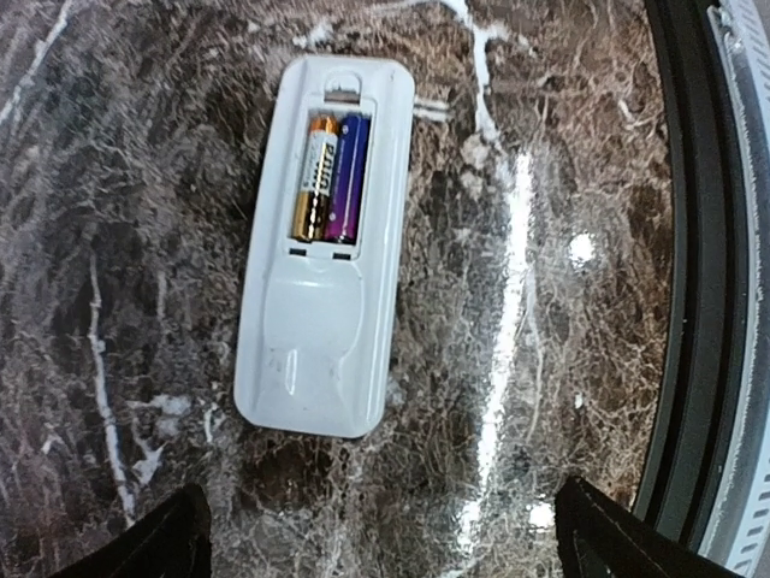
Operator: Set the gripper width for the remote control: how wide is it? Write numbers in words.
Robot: Five centimetres.
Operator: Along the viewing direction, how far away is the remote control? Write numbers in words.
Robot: Twelve centimetres.
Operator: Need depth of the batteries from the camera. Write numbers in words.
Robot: Thirteen centimetres.
